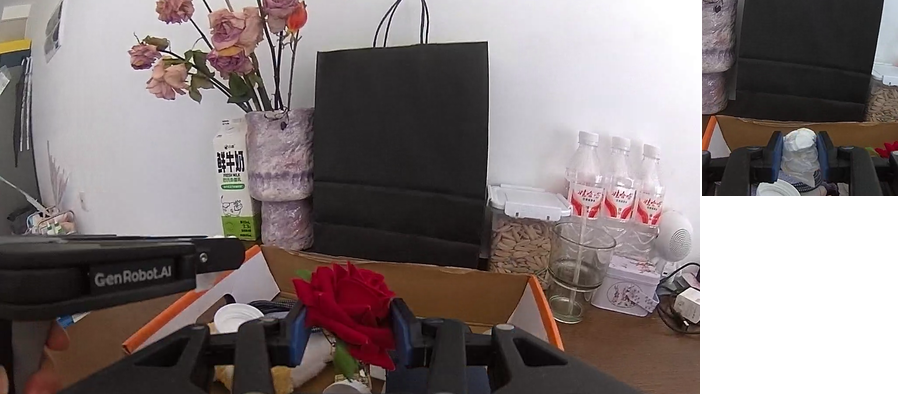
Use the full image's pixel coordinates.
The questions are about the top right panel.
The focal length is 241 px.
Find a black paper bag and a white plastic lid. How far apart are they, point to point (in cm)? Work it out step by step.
Black paper bag: pixel (809, 36), depth ≈ 42.9 cm
White plastic lid: pixel (778, 191), depth ≈ 19.5 cm
Offset across the image ≈ 17.8 cm
Depth offset = 42.9 - 19.5 = 23.4 cm
Straight-line distance = √(offset across the image² + depth offset²) = √(17.8² + 23.4²) = 29.4 cm
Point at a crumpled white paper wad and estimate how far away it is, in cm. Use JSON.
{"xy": [799, 149], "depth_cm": 13.8}
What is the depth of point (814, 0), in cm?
41.2
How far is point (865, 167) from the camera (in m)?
0.084
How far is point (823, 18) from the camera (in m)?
0.420
